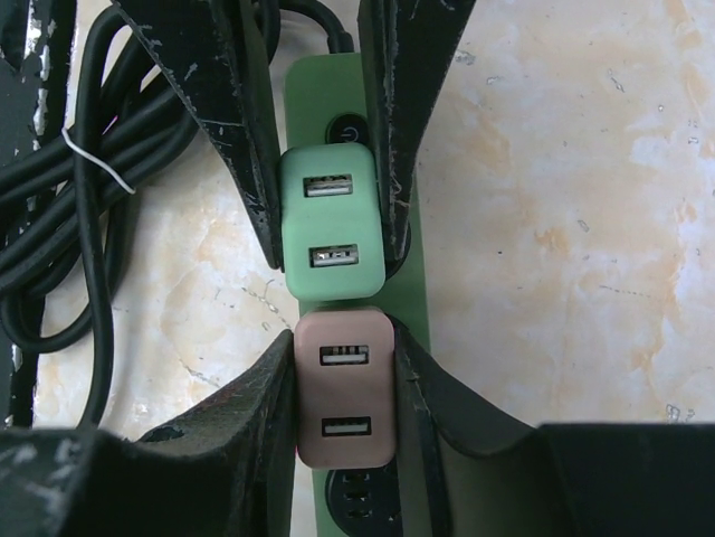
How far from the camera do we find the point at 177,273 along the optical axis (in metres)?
0.20

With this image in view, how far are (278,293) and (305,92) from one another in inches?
3.11

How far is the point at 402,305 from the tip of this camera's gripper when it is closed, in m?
0.03

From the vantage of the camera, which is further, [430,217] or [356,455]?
[430,217]

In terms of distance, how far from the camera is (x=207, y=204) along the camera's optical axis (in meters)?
0.20

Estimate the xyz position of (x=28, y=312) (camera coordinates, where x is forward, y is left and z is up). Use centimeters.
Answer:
(19.7, 13.4, -1.8)

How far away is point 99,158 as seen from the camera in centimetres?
17.6

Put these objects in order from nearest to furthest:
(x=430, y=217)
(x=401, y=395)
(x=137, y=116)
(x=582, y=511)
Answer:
(x=582, y=511), (x=401, y=395), (x=137, y=116), (x=430, y=217)

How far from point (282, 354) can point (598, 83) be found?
0.17 meters

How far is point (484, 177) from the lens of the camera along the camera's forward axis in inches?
7.84

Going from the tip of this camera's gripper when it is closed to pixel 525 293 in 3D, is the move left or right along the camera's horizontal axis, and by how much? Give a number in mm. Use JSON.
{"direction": "right", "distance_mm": 71}

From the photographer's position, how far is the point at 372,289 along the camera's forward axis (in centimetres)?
12.2

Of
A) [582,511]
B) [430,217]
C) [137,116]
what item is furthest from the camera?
[430,217]

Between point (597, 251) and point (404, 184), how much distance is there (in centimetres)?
12.1

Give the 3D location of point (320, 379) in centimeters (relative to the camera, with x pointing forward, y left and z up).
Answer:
(12.1, 0.9, -2.8)

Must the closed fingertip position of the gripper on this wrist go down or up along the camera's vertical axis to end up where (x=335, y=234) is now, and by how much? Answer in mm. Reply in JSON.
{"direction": "up", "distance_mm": 30}

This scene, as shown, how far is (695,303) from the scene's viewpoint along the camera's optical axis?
7.74 inches

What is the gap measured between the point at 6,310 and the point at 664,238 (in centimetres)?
26.4

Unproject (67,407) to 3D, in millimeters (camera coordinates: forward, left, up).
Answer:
(199, 120, -57)

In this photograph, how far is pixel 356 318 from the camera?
0.402ft

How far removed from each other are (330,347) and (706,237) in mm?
173

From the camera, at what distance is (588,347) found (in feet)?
0.65

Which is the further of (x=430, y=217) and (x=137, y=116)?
(x=430, y=217)

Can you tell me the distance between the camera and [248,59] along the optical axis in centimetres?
9.6

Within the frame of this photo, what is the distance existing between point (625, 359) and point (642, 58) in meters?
0.13

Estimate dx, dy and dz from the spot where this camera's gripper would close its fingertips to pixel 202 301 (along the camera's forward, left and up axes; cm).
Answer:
(5.1, 6.2, 0.8)
